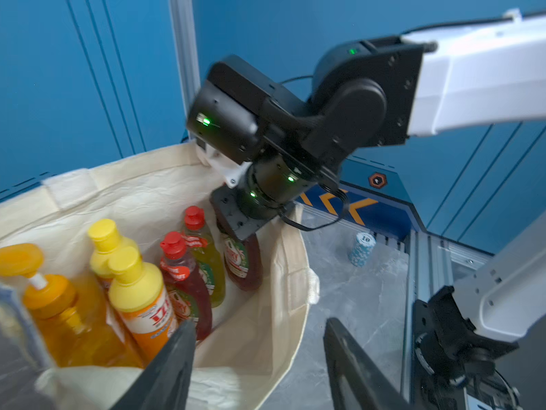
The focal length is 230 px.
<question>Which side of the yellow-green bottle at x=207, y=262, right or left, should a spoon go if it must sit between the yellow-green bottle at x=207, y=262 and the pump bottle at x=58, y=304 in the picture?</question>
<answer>left</answer>
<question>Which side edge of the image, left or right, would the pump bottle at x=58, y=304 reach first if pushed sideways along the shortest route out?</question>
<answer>left</answer>
